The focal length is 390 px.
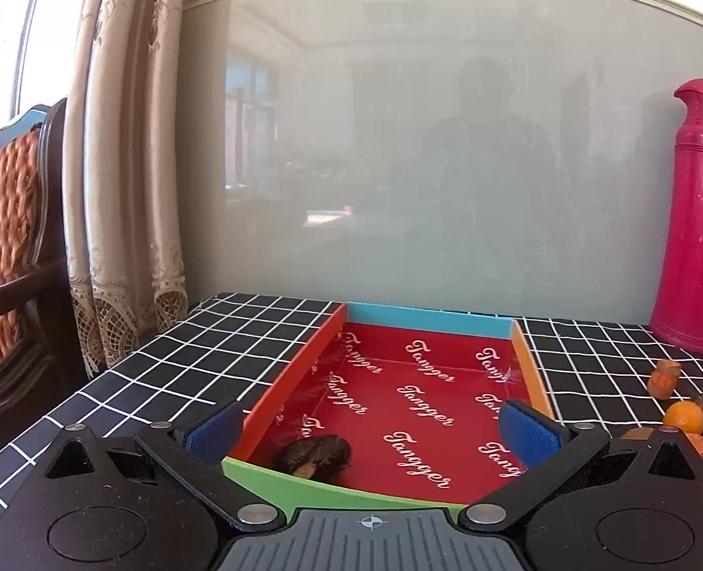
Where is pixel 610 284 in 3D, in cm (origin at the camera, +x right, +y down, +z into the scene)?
(38.8, -0.7, 49.3)

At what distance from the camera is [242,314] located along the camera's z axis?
506 mm

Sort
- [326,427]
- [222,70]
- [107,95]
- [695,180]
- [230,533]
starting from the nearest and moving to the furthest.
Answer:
[230,533]
[326,427]
[695,180]
[107,95]
[222,70]

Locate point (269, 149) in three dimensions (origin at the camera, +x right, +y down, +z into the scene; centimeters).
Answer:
(-13.0, -21.4, 57.7)

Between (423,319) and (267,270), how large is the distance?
0.34 meters

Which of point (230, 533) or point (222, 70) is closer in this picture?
point (230, 533)

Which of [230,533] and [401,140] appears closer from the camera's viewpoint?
[230,533]

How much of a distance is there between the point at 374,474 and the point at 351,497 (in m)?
0.09

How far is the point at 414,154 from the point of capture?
1.728 ft

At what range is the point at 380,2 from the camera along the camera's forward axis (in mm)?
474

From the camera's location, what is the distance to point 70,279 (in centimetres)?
51.3

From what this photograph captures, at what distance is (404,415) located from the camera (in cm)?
28.9

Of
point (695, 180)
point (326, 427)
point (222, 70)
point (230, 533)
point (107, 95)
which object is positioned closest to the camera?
point (230, 533)

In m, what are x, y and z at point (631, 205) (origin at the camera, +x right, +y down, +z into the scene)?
(0.408, -0.125, 0.456)

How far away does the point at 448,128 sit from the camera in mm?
506

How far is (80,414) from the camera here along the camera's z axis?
26.2 centimetres

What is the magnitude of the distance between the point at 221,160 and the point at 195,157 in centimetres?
5.6

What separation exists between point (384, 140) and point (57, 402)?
73.1 centimetres

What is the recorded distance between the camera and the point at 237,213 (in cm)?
61.8

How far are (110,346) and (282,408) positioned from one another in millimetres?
454

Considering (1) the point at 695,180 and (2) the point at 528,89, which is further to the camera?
(2) the point at 528,89

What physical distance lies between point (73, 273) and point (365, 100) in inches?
20.65

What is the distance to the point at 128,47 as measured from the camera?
463 mm
